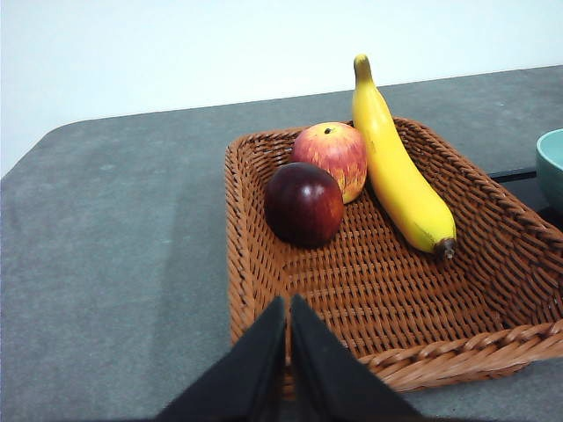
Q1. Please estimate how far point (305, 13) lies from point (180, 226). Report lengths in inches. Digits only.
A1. 17.1

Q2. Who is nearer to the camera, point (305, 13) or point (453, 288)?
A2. point (453, 288)

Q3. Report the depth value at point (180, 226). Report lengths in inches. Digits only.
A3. 15.0

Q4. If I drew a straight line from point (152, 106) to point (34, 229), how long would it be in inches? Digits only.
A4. 13.4

